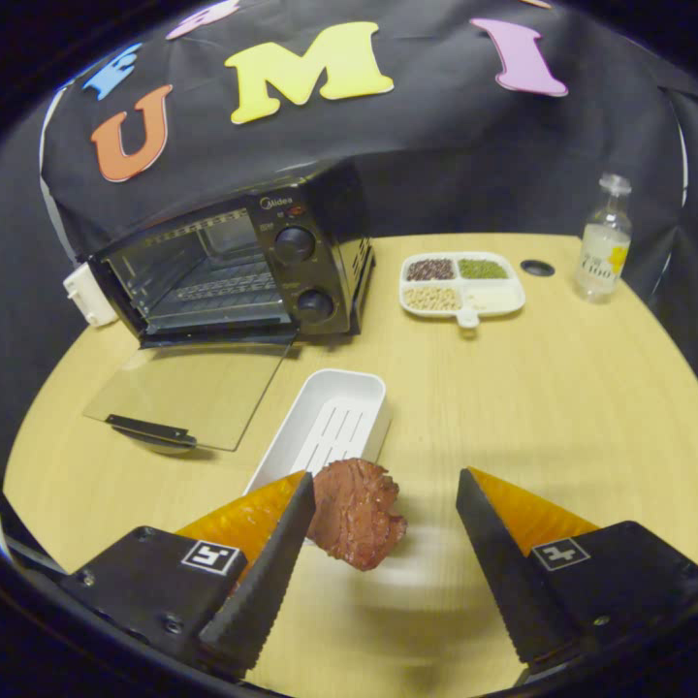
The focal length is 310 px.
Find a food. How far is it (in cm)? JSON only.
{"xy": [428, 299], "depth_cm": 37.8}
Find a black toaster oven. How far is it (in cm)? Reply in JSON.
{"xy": [242, 269], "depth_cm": 46.1}
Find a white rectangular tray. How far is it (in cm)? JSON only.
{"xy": [333, 429], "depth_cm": 26.0}
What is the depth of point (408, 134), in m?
0.477
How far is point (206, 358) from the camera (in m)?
0.376
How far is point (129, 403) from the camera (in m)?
0.313
